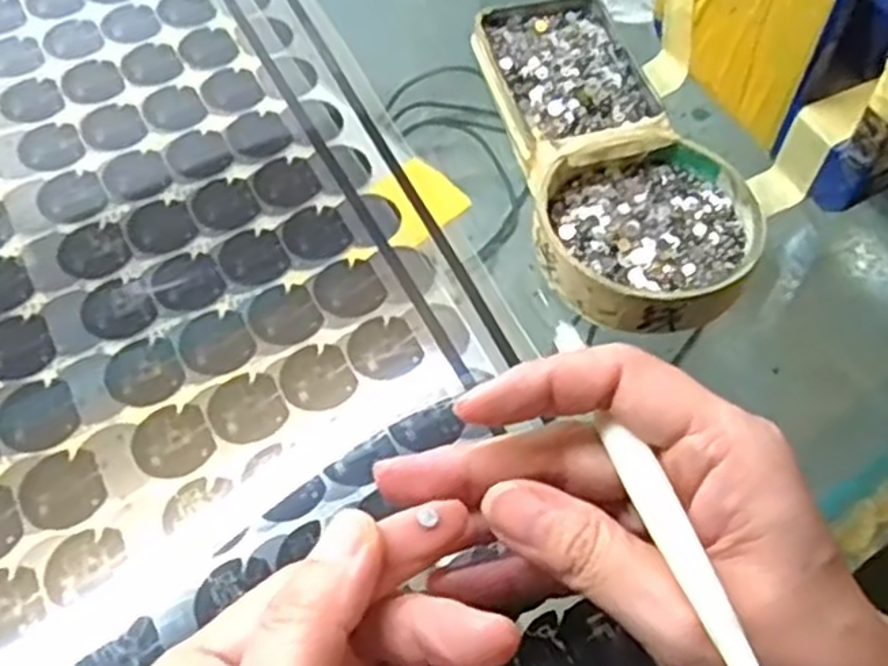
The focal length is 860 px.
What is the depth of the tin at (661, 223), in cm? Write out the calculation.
Edges: (532, 230), (765, 230)
Physical size ≈ 8.7 cm
Apparent size = 765 - 532 = 233 px
Distance from the camera = focal length × physical size / apparent size = 860 × 8.7 / 233 = 32.1 cm
